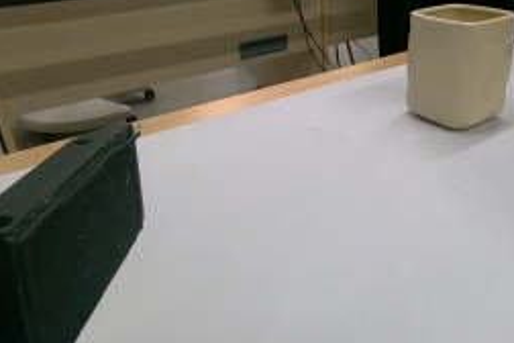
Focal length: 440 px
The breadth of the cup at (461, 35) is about 0.10 meters.
